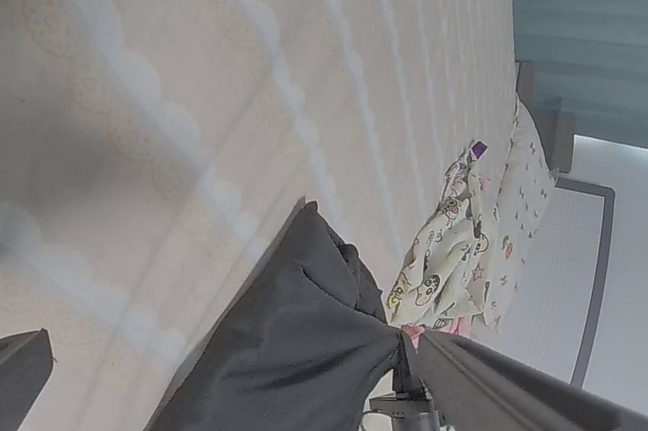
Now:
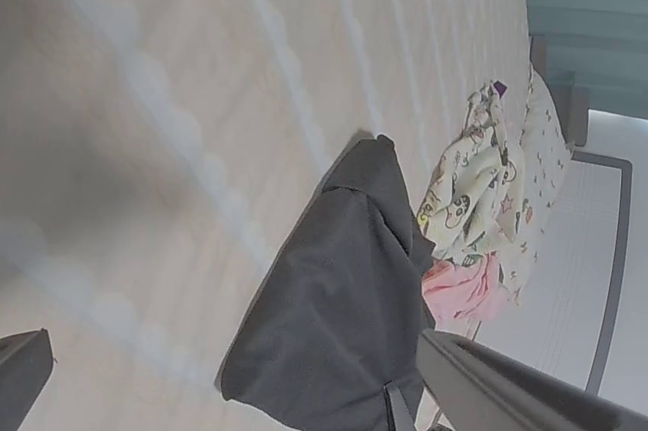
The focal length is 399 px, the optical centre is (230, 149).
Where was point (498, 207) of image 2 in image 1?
[469, 276]
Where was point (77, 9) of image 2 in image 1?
[78, 305]
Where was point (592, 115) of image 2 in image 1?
[577, 141]
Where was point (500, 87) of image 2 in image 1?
[479, 149]
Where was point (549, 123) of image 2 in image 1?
[532, 156]
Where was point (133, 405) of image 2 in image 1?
out of view
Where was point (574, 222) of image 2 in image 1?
[555, 250]
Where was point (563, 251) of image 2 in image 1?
[543, 278]
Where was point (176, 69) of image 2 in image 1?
[162, 309]
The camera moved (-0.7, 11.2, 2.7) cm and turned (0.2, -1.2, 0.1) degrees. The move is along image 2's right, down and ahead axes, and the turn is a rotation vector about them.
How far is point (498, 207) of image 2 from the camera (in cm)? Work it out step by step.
Same point in image 1: (469, 276)
Lens distortion: too large to triangulate
Depth ≈ 51.0 cm
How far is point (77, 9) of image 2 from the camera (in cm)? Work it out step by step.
Same point in image 1: (78, 305)
Lens distortion: too large to triangulate
Depth ≈ 12.5 cm
